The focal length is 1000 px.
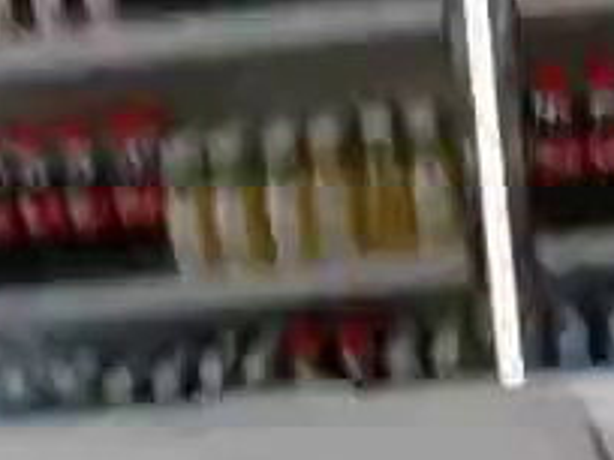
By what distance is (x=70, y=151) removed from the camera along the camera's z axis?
141.9cm

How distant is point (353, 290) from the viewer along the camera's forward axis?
1.332 meters

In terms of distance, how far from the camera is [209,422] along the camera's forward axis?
1.844 feet

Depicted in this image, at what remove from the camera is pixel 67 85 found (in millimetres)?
1481

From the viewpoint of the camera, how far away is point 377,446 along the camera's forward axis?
19.93 inches

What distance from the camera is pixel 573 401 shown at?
52.9cm

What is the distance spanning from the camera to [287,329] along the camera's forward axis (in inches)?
55.92
